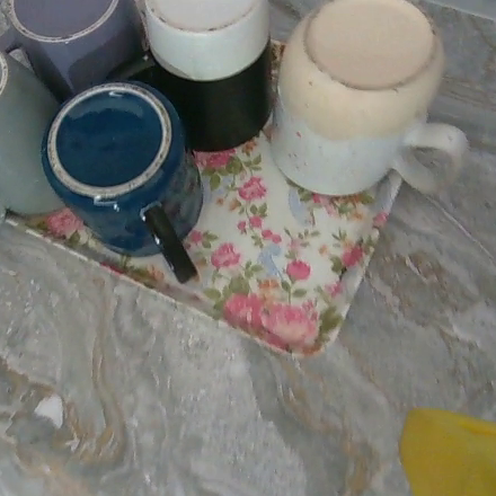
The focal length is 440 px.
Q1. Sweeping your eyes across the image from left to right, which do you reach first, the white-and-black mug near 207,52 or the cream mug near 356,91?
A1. the white-and-black mug

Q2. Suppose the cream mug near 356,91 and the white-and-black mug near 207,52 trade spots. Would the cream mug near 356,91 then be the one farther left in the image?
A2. yes

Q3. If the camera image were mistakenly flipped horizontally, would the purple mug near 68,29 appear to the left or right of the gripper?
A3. right

